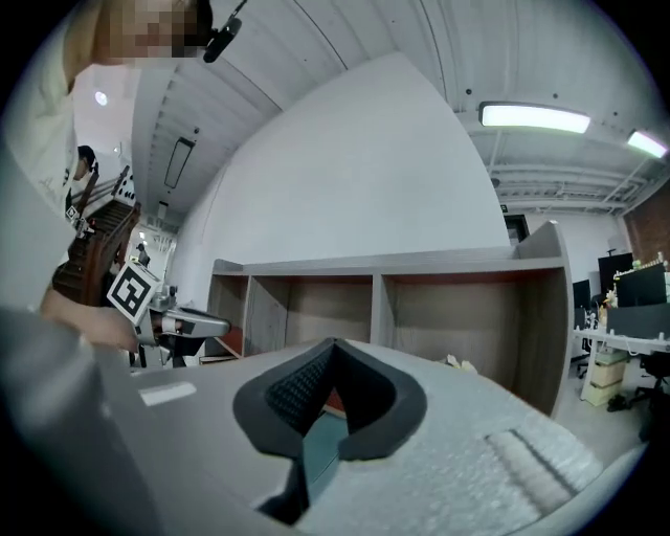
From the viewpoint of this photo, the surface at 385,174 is 0.389 metres away.
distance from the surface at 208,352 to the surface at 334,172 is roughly 0.808 metres
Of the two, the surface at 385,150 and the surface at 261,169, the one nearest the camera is the surface at 385,150.
